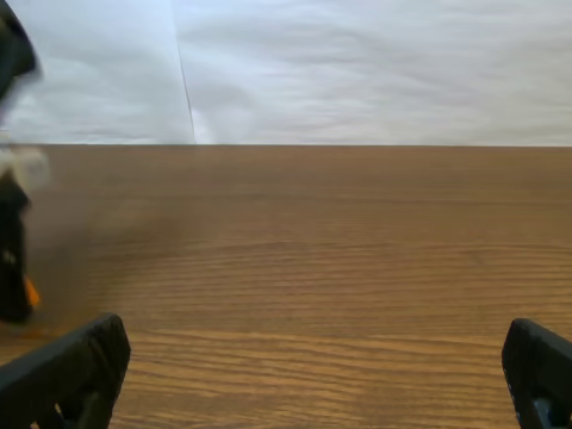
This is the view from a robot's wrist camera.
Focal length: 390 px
What's the z-distance of the spot at pixel column 112, row 197 from the camera? Measure in mm. Answer: 524
What's the range from the camera to the spot at pixel column 221, row 260? Measure in mm. Answer: 402
How far does the white wall @ column 435, row 73 lie from the point of view of this shot? Measure in mm. Answer: 555
